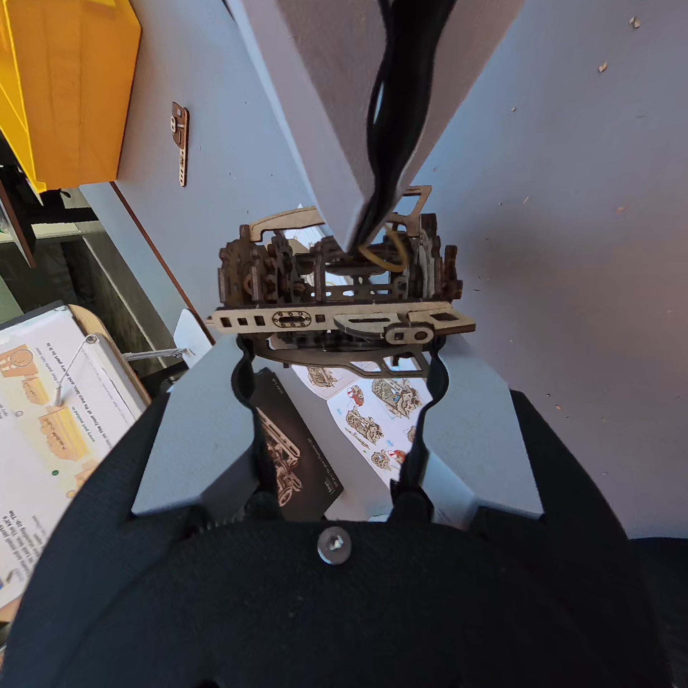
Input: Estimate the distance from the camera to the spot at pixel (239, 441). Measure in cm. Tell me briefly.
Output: Looks like 7 cm.
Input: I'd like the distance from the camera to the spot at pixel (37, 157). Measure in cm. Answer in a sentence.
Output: Its depth is about 36 cm.
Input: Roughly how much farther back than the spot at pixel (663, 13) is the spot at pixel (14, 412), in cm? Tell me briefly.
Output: 25 cm.
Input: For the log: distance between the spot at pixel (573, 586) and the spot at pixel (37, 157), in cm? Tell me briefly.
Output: 59 cm or so.
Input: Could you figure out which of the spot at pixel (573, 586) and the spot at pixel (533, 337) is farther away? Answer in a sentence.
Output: The spot at pixel (533, 337) is the farther one.
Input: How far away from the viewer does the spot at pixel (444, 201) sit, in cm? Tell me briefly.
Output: 18 cm, roughly.
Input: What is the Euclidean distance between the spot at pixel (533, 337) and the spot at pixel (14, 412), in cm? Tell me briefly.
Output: Best guess: 56 cm.
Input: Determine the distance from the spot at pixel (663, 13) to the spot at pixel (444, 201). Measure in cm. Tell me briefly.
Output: Close to 10 cm.
